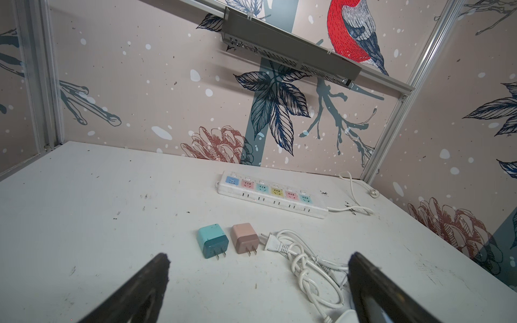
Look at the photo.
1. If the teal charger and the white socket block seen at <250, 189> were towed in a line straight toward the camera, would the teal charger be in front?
yes
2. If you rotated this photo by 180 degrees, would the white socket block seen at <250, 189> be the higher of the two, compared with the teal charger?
no
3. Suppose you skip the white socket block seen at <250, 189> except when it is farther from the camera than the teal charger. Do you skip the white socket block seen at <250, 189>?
no
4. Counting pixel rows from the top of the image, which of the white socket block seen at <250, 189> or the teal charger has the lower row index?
the white socket block
